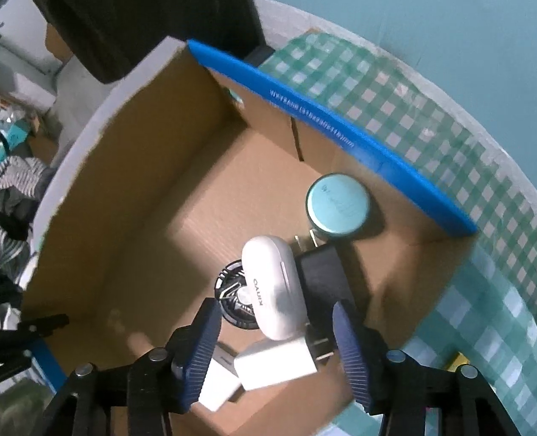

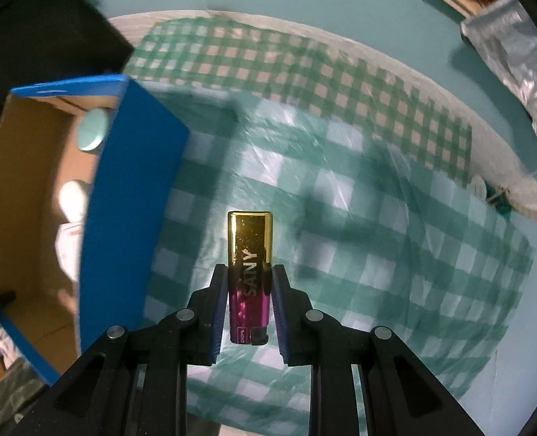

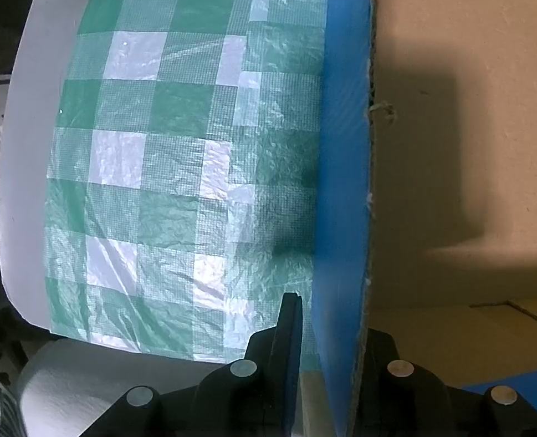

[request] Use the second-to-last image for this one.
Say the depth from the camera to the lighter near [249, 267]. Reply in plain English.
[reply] The lighter near [249, 267] has a depth from the camera of 11.6 cm.
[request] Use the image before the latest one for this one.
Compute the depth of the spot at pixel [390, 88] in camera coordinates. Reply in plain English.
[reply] The spot at pixel [390, 88] has a depth from the camera of 50.6 cm.
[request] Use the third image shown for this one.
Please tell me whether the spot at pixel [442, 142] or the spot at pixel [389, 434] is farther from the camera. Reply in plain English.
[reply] Checking the spot at pixel [442, 142] against the spot at pixel [389, 434], the farther from the camera turns out to be the spot at pixel [442, 142].
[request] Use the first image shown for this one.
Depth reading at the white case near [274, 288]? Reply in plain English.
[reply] The distance from the camera to the white case near [274, 288] is 16.9 cm.
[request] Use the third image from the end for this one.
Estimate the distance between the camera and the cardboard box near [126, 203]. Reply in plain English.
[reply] In camera coordinates, the cardboard box near [126, 203] has a depth of 21.8 cm.
